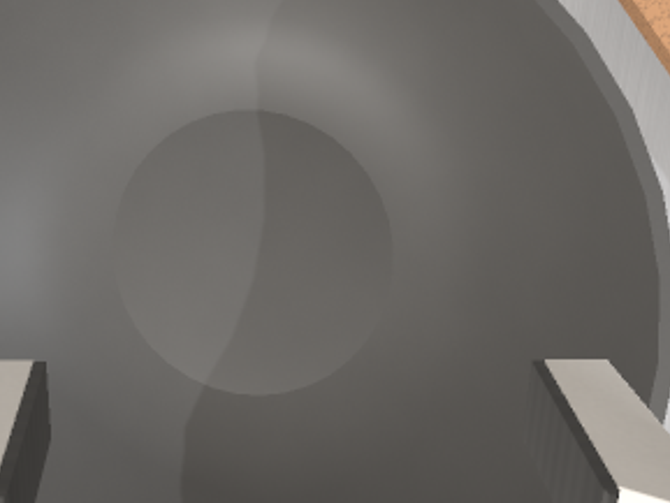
Taking depth into account, the bowl at column 237, row 232 and the spot at column 205, row 270 are 13 millimetres apart.
Between the spot at column 73, row 436 and the spot at column 564, row 286, the one that lies farther from the camera is the spot at column 73, row 436.
Relative to the camera, the spot at column 219, row 179 sits at a depth of 243 millimetres.
In camera coordinates, the bowl at column 237, row 232 has a depth of 245 millimetres.
The spot at column 321, row 429 is at a depth of 248 millimetres.
The distance between the lens and the spot at column 559, row 175 is 204 millimetres.
